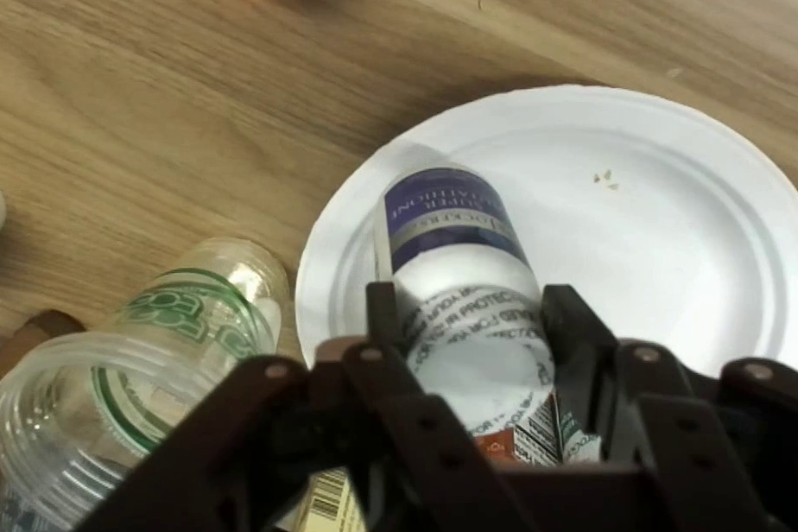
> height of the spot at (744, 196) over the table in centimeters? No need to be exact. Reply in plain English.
Its height is 2 centimetres.
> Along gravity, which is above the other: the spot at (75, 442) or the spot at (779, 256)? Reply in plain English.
It's the spot at (75, 442).
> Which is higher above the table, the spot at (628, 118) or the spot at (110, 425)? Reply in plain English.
The spot at (110, 425) is higher.
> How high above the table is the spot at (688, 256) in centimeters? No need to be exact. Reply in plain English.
Its height is 0 centimetres.
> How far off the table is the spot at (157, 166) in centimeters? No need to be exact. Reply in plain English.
It's 0 centimetres up.
